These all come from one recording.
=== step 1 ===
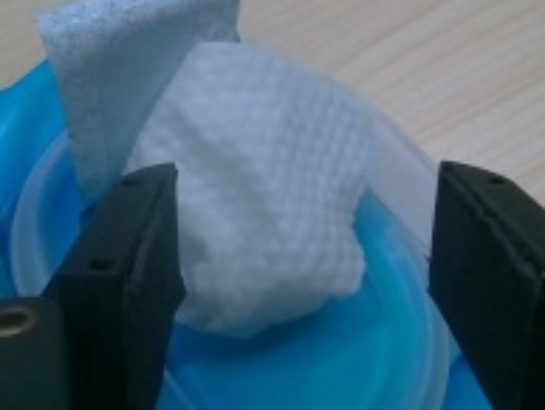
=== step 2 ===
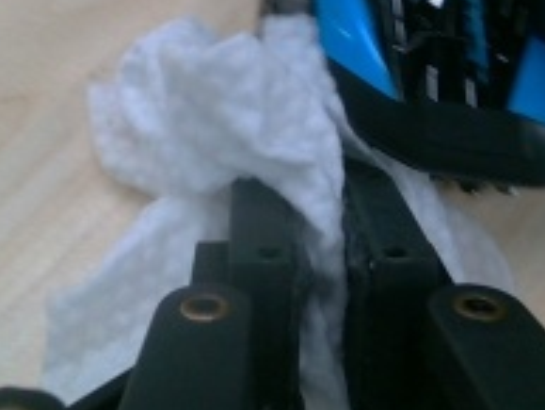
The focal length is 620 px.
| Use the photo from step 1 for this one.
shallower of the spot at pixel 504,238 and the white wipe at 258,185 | spot at pixel 504,238 |
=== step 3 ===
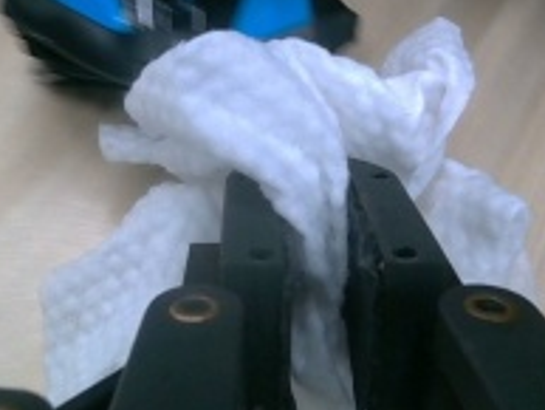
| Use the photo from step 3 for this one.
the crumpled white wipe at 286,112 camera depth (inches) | 3.5 |
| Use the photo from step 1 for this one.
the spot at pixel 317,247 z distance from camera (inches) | 4.5 |
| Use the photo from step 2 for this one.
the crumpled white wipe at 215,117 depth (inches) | 3.4 |
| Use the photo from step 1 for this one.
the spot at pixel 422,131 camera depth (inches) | 9.2 |
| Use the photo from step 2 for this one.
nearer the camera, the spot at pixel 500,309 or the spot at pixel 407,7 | spot at pixel 500,309 |
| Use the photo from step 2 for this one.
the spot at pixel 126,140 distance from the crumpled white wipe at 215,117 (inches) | 1.3 |
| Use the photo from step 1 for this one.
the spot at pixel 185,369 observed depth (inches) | 5.1 |
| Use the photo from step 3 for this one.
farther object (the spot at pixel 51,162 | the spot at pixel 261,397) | spot at pixel 51,162 |
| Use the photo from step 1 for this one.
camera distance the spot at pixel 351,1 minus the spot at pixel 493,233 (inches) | 6.8 |
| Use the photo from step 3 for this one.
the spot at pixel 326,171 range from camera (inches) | 3.4 |
